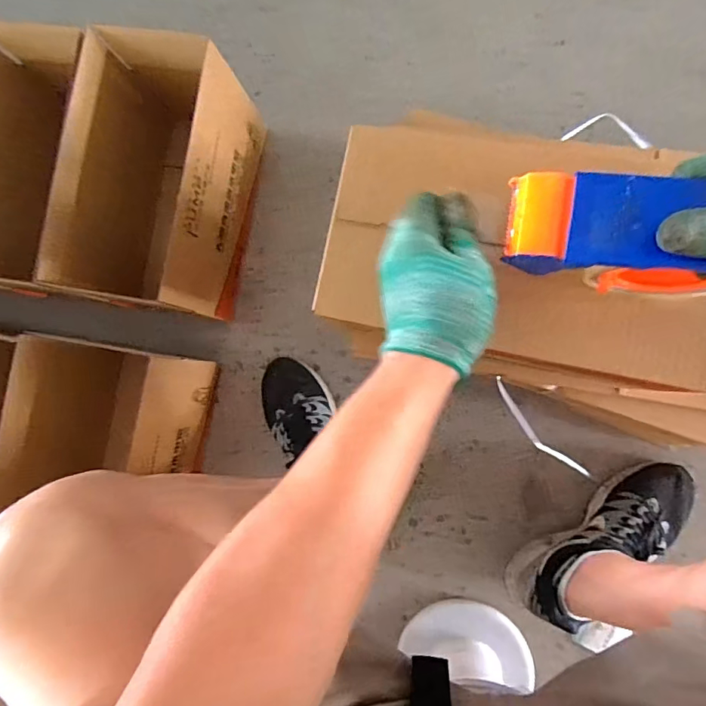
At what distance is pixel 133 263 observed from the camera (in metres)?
0.78

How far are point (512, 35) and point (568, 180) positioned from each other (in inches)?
24.84

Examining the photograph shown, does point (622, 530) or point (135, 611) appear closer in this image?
point (135, 611)

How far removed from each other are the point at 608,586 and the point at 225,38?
1028mm

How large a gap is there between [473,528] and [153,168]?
30.23 inches

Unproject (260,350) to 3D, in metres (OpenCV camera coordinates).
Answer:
(-0.152, -0.003, 0.789)

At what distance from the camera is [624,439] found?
2.207 ft

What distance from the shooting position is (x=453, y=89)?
0.78m

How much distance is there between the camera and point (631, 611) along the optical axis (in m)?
0.52

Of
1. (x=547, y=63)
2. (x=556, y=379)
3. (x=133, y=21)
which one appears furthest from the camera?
(x=133, y=21)

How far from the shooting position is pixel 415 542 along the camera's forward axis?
726 millimetres

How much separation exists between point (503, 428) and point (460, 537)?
17.8 cm

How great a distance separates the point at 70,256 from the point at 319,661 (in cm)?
62.4

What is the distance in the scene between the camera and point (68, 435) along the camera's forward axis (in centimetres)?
71.8

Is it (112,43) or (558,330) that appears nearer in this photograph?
(558,330)

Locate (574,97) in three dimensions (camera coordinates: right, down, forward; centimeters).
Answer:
(35.0, -40.4, 75.7)

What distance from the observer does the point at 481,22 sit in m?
0.78

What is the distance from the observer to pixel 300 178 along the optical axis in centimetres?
80.0

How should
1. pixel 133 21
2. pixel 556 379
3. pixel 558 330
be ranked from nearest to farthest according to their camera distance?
pixel 558 330 → pixel 556 379 → pixel 133 21

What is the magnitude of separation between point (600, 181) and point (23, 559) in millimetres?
414

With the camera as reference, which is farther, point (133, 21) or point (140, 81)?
point (133, 21)

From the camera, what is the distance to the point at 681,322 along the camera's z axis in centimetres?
37.3

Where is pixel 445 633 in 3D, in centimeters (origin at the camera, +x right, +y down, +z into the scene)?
(13.9, 41.9, 71.4)
